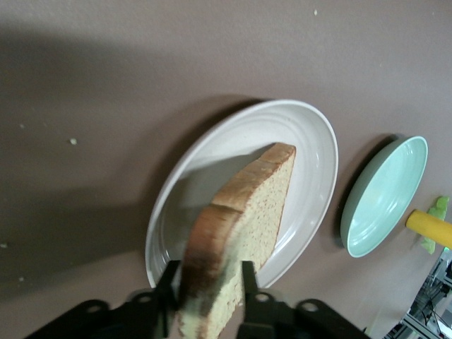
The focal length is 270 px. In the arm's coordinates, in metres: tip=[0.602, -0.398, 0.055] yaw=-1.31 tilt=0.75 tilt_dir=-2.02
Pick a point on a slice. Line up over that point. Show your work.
Slice: pixel (236, 229)
Where the gripper would land: (211, 275)
Offset right in the image ~ 0.011 m
Offset up in the image ~ 0.038 m
Image right, in the arm's axes = (cos(yaw), sin(yaw)) = (cos(-1.31), sin(-1.31)) = (0.258, -0.966)
Image up, in the arm's axes = (-sin(yaw), cos(yaw)) = (0.966, 0.258)
Move = offset right * image right + offset up * image up = 0.011 * (0.258, -0.966) + 0.038 * (0.966, 0.258) = (0.040, -0.001) m
Goal = tip + move = (0.602, -0.398) + (0.040, -0.001) = (0.642, -0.399) m
Distance to move = sqrt(0.040**2 + (-0.001)**2) = 0.040 m
Lined up before the move (within 0.02 m)? 0.040 >= 0.02, so no
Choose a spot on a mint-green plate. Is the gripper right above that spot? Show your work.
Mint-green plate: pixel (382, 193)
Where the gripper would land: (211, 275)
Offset right in the image ~ 0.358 m
Offset up in the image ~ -0.125 m (measured parallel to the ground, though from here the point appears above the landing spot)
Image right, in the arm's axes = (cos(yaw), sin(yaw)) = (cos(-1.31), sin(-1.31)) = (0.258, -0.966)
Image up, in the arm's axes = (-sin(yaw), cos(yaw)) = (0.966, 0.258)
Move = offset right * image right + offset up * image up = 0.358 * (0.258, -0.966) + (-0.125) * (0.966, 0.258) = (-0.028, -0.378) m
Goal = tip + move = (0.602, -0.398) + (-0.028, -0.378) = (0.574, -0.776) m
Distance to move = sqrt((-0.028)**2 + (-0.378)**2) = 0.379 m
Lined up (within 0.02 m)? 0.379 >= 0.02, so no
